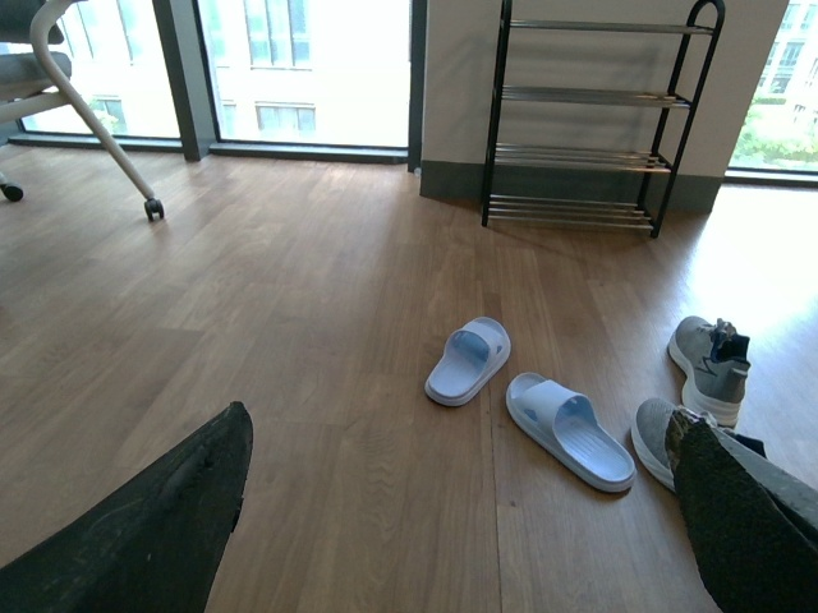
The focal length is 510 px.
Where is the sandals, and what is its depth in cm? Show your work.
Position in the image: (570, 429)
Edge pixels: (512, 380), (633, 478)
Size in pixels = sqrt((633 - 512)^2 + (478 - 380)^2) = 156 px
Physical size: about 22.1 cm
Distance from the camera = focal length * physical size / size in pixels = 510 * 22.1 / 156 = 72.2 cm
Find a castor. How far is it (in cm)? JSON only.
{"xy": [152, 207], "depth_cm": 148.9}
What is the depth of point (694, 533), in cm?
8.7
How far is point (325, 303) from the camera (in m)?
1.076
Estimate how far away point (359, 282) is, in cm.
115.1
